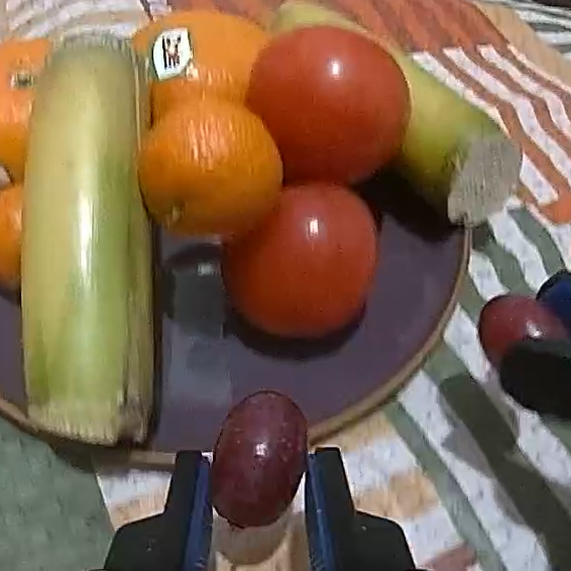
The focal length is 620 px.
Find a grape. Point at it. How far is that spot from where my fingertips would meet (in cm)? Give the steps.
Where the fingertips would meet: at (261, 473), depth ≈ 13.1 cm
Grape: at (258, 474), depth ≈ 11.6 cm
Forward = object depth − fingertip depth = 11.6 − 13.1 = -1.5 cm
Right of the fingertips ≈ 0.0 cm
Down from the fingertips ≈ -0.4 cm
Distance = √(forward² + right² + down²) = √((-1.5)² + 0.0² + (-0.4)²) = 1.6 cm
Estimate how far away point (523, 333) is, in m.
0.13
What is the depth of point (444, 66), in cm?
28.7
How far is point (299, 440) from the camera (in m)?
0.12
